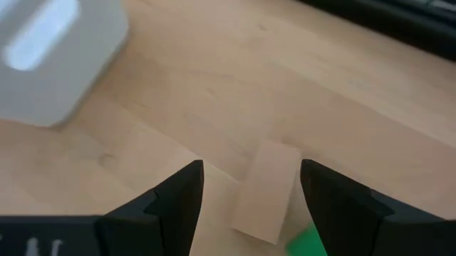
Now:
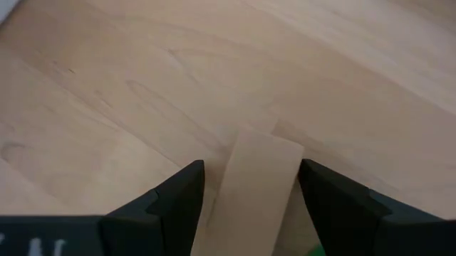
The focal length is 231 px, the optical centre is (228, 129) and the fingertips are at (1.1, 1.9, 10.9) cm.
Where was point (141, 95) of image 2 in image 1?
[191, 121]
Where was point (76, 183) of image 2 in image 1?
[148, 181]
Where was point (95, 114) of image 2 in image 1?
[160, 134]
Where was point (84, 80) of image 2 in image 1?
[152, 111]
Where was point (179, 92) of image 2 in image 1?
[218, 118]
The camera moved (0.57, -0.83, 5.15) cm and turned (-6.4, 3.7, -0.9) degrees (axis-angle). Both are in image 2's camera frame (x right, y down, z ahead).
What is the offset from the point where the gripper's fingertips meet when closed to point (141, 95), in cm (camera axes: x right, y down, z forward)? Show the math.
Match in image 1: (191, 121)
Lens distortion: small
Corrected for the turn = (191, 121) rotated by (6.4, -3.7, 0.9) degrees = (175, 94)
Disparity in x = 175 - 141 = 34 px
Pixels from centre = 175 - 228 = -53 px
Depth = (focal length * move right - pixels from centre * move ahead) / disparity = (231 * 0.57 - (-53) * 5.15) / 34 = (131.67 - (-272.95)) / 34 = 404.62 / 34 = 11.9 cm
Right of the camera = (x - centre x) * depth / focal length = (141 - 228) * 11.9 / 231 = -4.5 cm
Down from the camera = (y - centre y) * depth / focal length = (95 - 129) * 11.9 / 231 = -1.8 cm
Offset = (right, down, depth) - fingertips = (-4.5, -1.8, 11.9) - (1.1, 1.9, 10.9) = (-5.6, -3.7, 1.0) cm
Would closing now pinch that exact spot? no
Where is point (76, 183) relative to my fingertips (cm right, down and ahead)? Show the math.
Match in image 1: (148, 181)
Lens distortion: small
Corrected for the turn = (148, 181) rotated by (6.4, -3.7, 0.9) degrees = (132, 154)
Disparity in x = 132 - 76 = 56 px
Pixels from centre = 132 - 228 = -96 px
Depth = (focal length * move right - pixels from centre * move ahead) / disparity = (231 * 0.57 - (-96) * 5.15) / 56 = (131.67 - (-494.4)) / 56 = 626.07 / 56 = 11.2 cm
Right of the camera = (x - centre x) * depth / focal length = (76 - 228) * 11.2 / 231 = -7.4 cm
Down from the camera = (y - centre y) * depth / focal length = (183 - 129) * 11.2 / 231 = 2.6 cm
Offset = (right, down, depth) - fingertips = (-7.4, 2.6, 11.2) - (1.1, 1.9, 10.9) = (-8.5, 0.7, 0.3) cm
Would closing now pinch that exact spot? no
